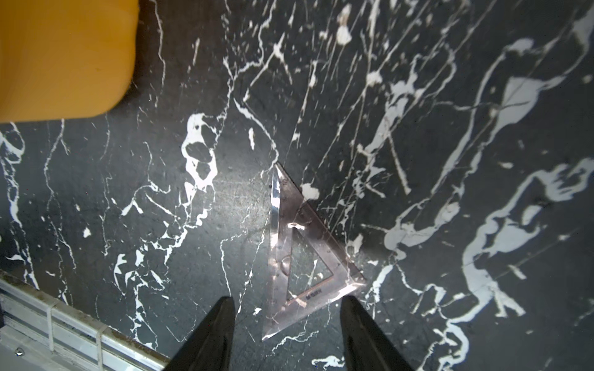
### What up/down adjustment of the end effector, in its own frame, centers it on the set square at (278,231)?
0.007 metres up

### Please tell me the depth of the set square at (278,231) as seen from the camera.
0.130 metres

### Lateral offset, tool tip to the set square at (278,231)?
0.007 metres left

